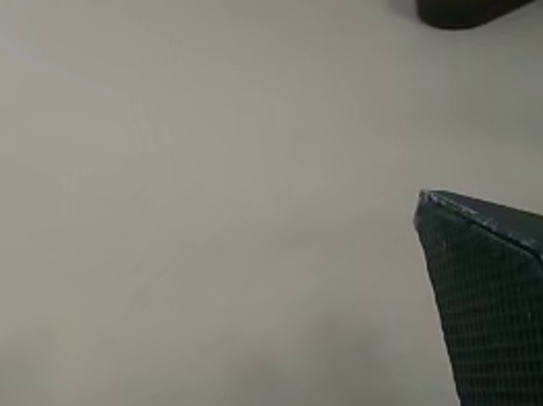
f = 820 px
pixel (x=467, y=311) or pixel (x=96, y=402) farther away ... pixel (x=96, y=402)
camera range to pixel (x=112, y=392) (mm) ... 135
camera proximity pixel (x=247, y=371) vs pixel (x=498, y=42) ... pixel (x=247, y=371)
